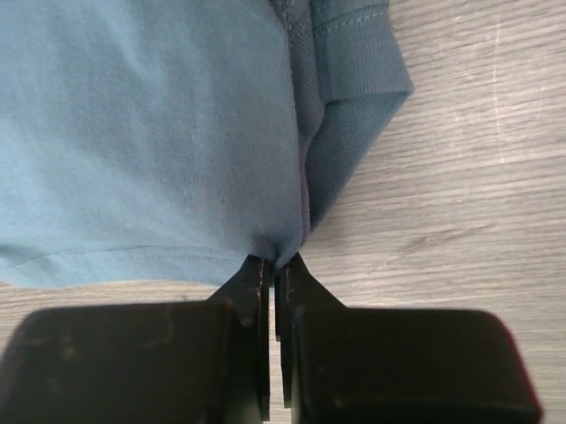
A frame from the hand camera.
The nearer to the camera, of the spot at pixel 545,393 and the spot at pixel 355,179, is the spot at pixel 355,179.
The depth offset of the spot at pixel 0,124 relative to the spot at pixel 285,16 is 4 cm.
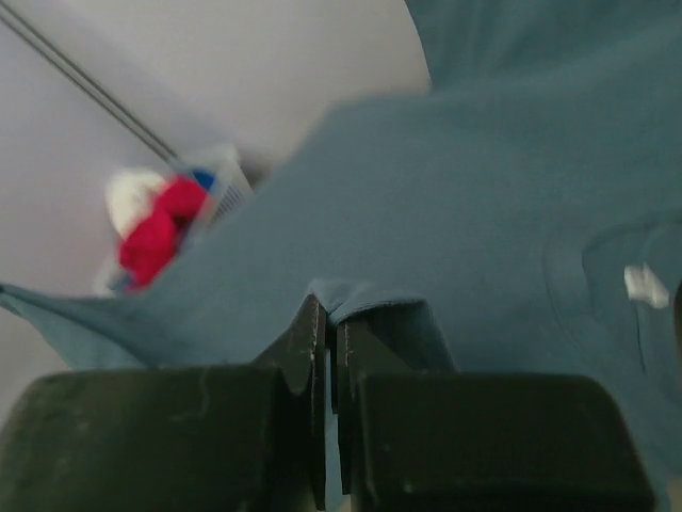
The nearer to the camera, of the spot at pixel 342,157 and the spot at pixel 557,294, is the spot at pixel 557,294.
The depth offset of the spot at pixel 201,219 relative to the spot at pixel 664,270 is 50 cm.
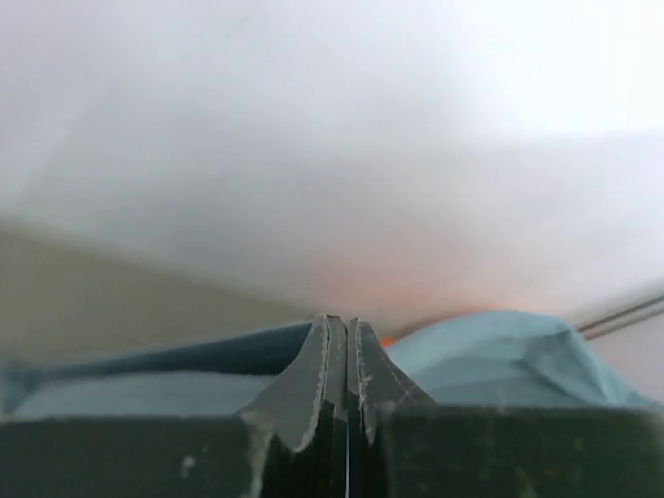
The nearer to the camera, of the spot at pixel 72,128 and the spot at pixel 168,230, is the spot at pixel 72,128.
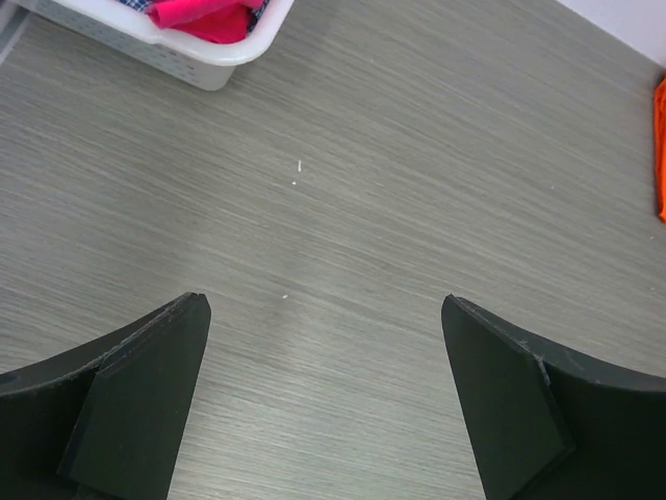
The nearer to the camera, of the spot at pixel 235,190 and the spot at pixel 245,23, is the spot at pixel 245,23.
